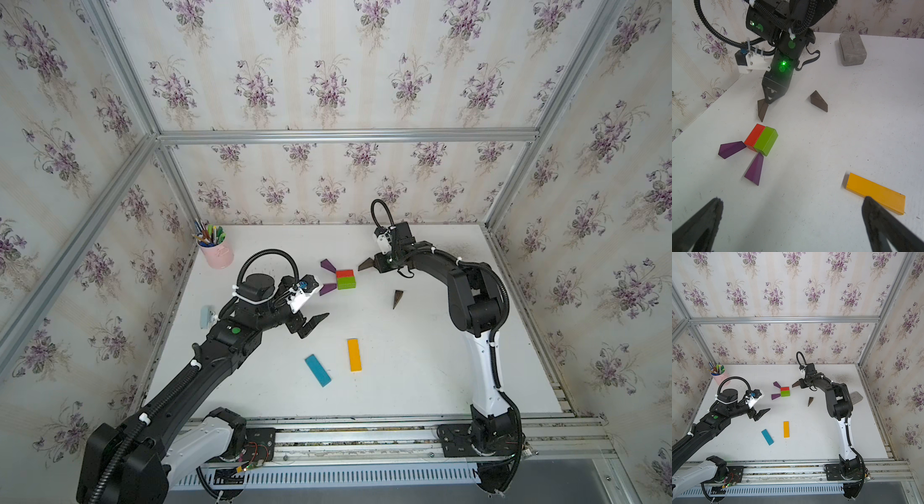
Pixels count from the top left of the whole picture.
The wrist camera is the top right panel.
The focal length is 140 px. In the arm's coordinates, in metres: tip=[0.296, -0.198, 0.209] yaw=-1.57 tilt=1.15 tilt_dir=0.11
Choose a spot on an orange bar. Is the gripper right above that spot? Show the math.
Orange bar: at (874, 192)
Spot straight below the gripper: (818, 228)
Gap right in the image: about 0.105 m
Gap up in the image: about 0.047 m
Image right, in the arm's axes = (cos(yaw), sin(yaw)) = (cos(-1.57), sin(-1.57)) = (0.001, -1.000)
Image up, in the arm's axes = (-sin(yaw), cos(yaw)) = (1.000, 0.001)
Move = gap right * image right + gap up * image up = 0.105 * (0.001, -1.000) + 0.047 * (1.000, 0.001) = (0.047, -0.105) m
Target = tip + move = (0.296, -0.198) + (0.047, -0.105) = (0.343, -0.303) m
Distance to move = sqrt(0.047^2 + (-0.105)^2) = 0.115 m
Lined up (within 0.02 m)? 0.115 >= 0.02, so no
